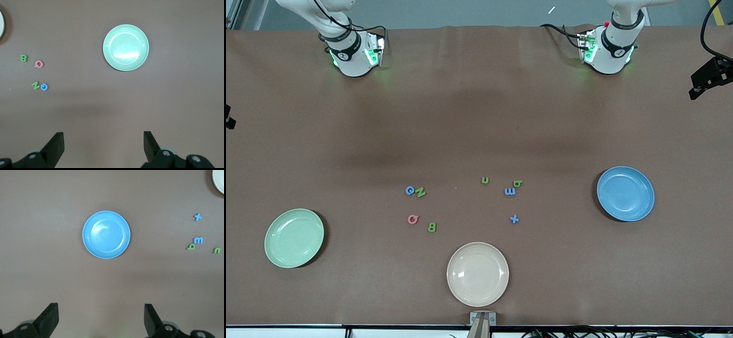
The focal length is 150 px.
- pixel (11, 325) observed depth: 68.3 cm.
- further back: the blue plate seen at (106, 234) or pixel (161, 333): The blue plate seen at (106, 234).
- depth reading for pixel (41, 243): 63.7 cm.
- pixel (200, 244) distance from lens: 64.4 cm.
